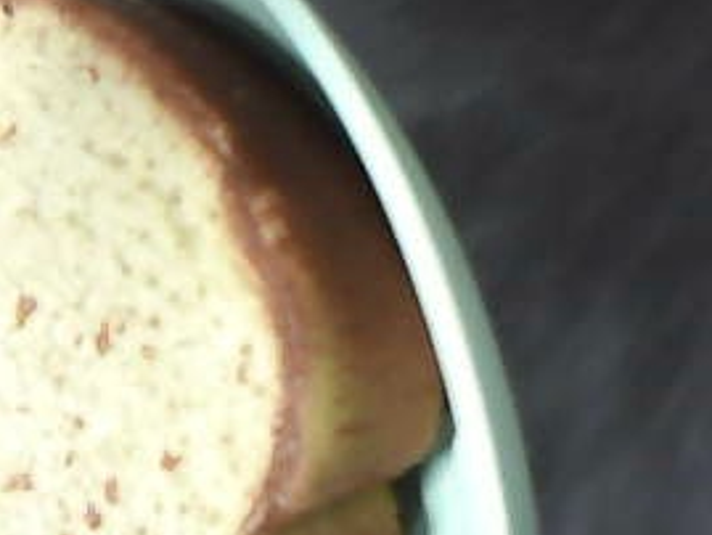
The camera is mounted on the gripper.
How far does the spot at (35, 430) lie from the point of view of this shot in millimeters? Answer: 161
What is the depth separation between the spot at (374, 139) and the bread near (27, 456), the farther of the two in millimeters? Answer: 47
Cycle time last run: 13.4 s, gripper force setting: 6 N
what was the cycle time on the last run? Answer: 13.4 s
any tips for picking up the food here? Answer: Grip it lightly by the crust edges, since it looks soft and could squash or tear.
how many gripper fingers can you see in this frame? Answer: There are zero gripper fingers visible.
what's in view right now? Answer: Sliced bread with a brown crust in a pale green dish, on a dark grey surface.
